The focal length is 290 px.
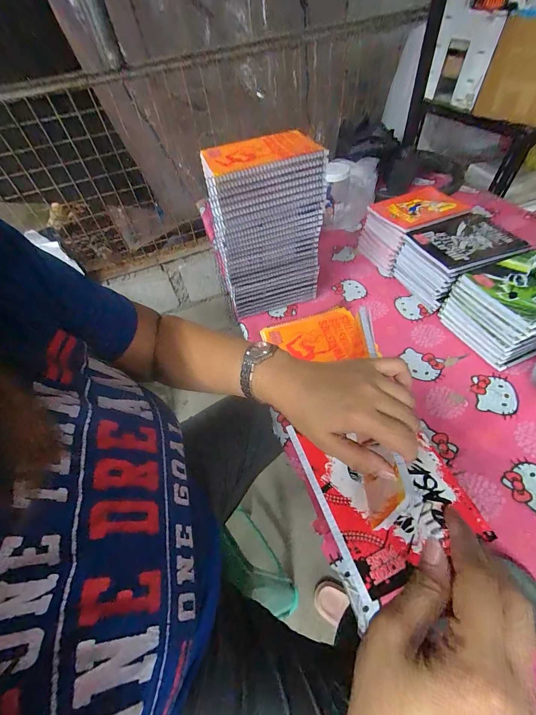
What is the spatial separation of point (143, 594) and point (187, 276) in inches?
47.84

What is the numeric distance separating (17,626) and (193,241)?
49.39 inches

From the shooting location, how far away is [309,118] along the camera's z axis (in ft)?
4.287

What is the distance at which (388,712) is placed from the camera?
14.5 cm

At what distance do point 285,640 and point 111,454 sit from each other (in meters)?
0.382

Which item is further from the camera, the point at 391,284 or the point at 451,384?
the point at 391,284

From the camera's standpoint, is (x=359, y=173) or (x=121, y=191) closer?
(x=359, y=173)

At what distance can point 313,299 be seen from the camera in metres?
0.710

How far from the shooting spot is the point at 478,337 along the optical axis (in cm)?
55.4

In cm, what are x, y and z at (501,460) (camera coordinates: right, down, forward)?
(36.2, 16.0, 45.3)

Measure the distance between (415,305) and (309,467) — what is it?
0.494 metres

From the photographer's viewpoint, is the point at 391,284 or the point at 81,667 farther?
the point at 391,284

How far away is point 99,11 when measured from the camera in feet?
2.297

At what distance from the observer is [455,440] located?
0.478 metres

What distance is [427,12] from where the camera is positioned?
878mm

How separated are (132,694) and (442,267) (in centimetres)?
68.9

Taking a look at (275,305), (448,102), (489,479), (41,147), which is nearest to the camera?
(489,479)

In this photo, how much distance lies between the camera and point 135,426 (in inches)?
9.67

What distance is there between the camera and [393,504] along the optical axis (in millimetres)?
330

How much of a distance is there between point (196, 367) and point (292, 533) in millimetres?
973

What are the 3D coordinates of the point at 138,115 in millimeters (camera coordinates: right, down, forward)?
(-431, -806, 973)

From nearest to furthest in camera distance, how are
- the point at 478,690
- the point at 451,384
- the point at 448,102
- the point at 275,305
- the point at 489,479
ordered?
the point at 478,690, the point at 489,479, the point at 451,384, the point at 275,305, the point at 448,102

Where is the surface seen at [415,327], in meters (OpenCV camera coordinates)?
(0.322, -0.064, 0.634)
